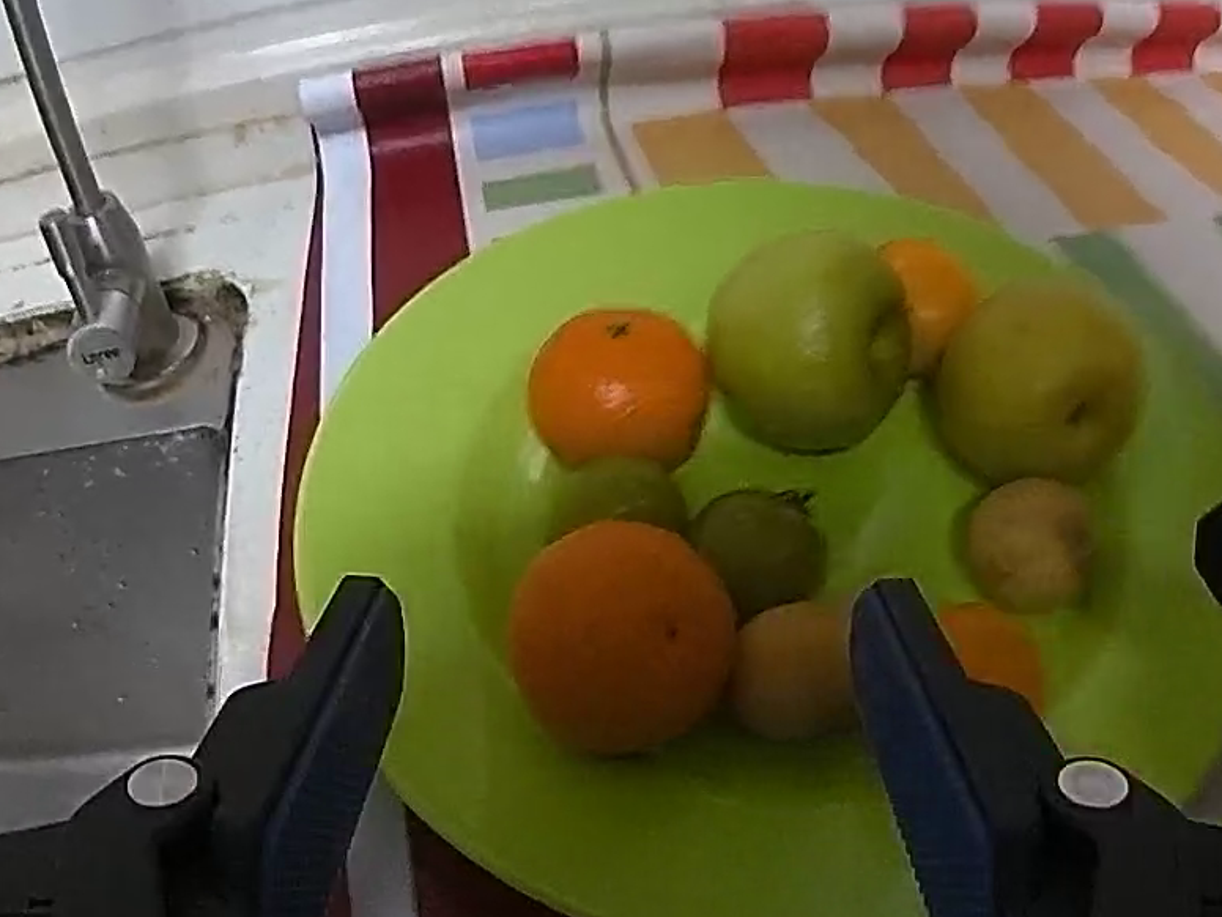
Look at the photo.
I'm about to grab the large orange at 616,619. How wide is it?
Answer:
about 39 millimeters
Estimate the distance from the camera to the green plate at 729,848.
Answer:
about 149 millimeters
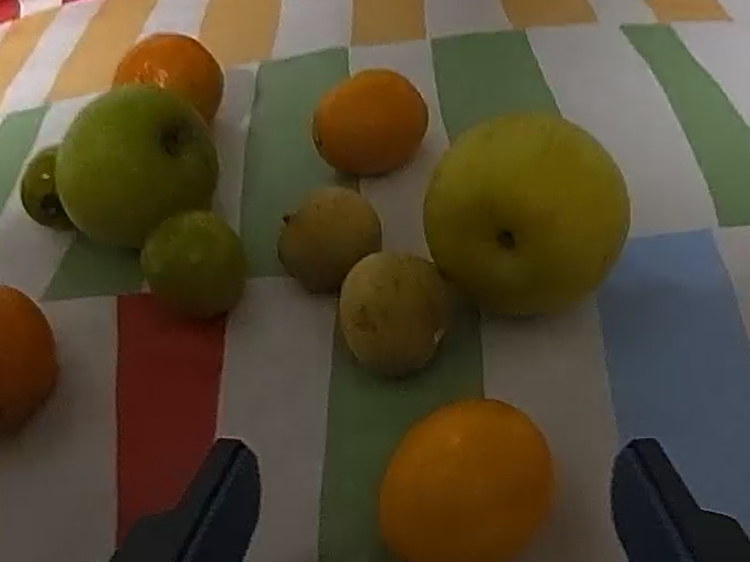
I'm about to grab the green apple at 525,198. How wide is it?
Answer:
about 47 millimeters
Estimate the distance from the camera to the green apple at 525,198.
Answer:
about 146 millimeters
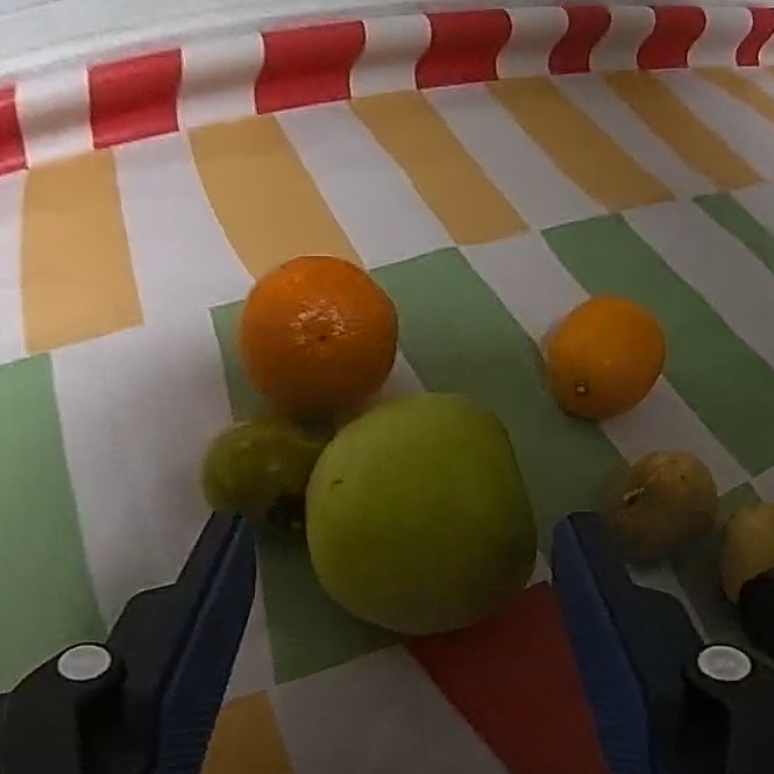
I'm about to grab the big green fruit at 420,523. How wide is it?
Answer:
about 43 millimeters
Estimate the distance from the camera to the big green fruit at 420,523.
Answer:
about 127 millimeters
